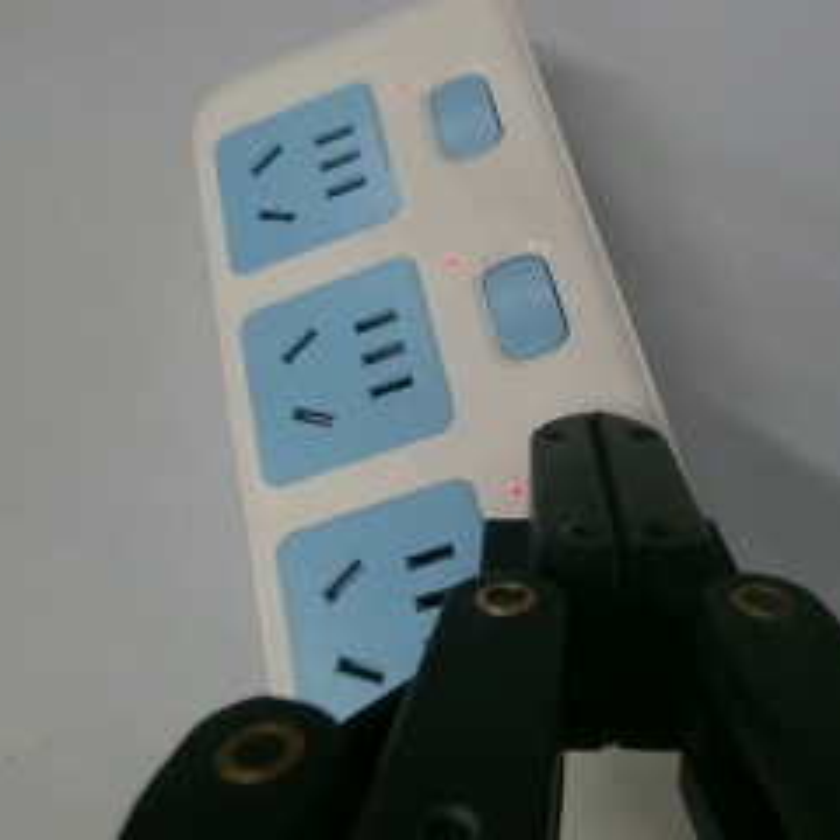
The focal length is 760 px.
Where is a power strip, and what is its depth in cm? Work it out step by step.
Location: (418, 306)
Edge pixels: (233, 414), (611, 275)
Size in the image = sqrt((611 - 233)**2 + (414 - 275)**2) = 403 px
Physical size ~ 6.8 cm
Distance = focal length * physical size / size in the image = 760 * 6.8 / 403 = 12.8 cm
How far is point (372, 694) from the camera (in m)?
0.111
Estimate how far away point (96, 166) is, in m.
0.195
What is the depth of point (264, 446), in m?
0.127
